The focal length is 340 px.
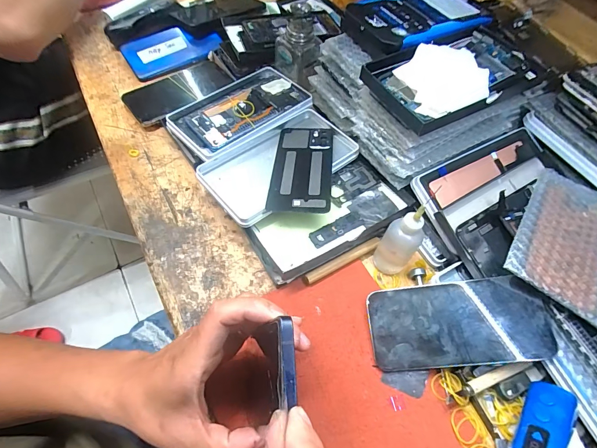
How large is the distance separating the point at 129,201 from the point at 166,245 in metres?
0.080

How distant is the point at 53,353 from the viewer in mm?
300

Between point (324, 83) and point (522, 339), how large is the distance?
36.2 cm

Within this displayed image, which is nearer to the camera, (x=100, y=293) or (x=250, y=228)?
(x=250, y=228)

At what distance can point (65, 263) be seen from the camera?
3.513 feet

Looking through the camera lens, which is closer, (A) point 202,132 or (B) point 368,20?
(B) point 368,20

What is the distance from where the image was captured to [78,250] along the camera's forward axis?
43.09 inches

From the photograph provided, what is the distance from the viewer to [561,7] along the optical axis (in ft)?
1.366

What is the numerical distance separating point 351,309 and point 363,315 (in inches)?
0.52

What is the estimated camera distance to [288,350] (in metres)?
0.186

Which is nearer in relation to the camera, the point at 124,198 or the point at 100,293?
the point at 124,198

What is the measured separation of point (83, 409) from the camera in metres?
0.267

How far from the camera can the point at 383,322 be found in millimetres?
348

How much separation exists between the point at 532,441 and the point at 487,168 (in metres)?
0.278

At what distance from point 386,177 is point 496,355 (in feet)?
0.703

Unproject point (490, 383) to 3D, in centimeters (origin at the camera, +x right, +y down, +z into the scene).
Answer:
(17.9, 14.8, 31.7)

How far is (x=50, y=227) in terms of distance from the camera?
1.091m

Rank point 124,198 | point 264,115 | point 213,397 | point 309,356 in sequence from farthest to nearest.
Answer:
point 264,115 → point 124,198 → point 309,356 → point 213,397

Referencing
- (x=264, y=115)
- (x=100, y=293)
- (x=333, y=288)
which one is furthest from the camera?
(x=100, y=293)

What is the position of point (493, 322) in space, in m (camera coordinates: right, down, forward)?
(0.184, 0.093, 0.321)

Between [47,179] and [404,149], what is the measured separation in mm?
752

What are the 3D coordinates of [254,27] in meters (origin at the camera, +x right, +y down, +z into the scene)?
(-0.070, -0.316, 0.549)

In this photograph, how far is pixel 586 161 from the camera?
1.274 ft
